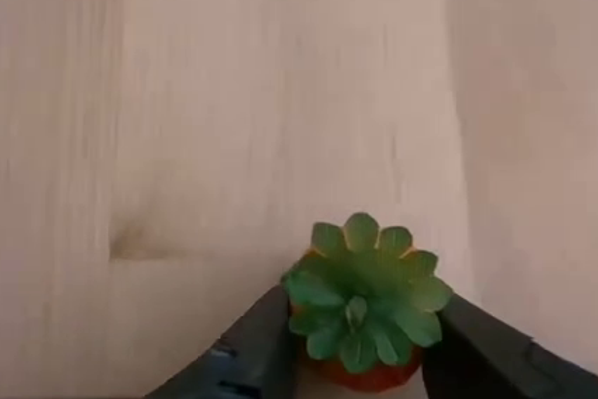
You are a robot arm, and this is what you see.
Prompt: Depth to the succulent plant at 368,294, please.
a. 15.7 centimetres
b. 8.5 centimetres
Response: b. 8.5 centimetres

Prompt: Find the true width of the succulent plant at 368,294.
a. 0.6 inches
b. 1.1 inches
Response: b. 1.1 inches

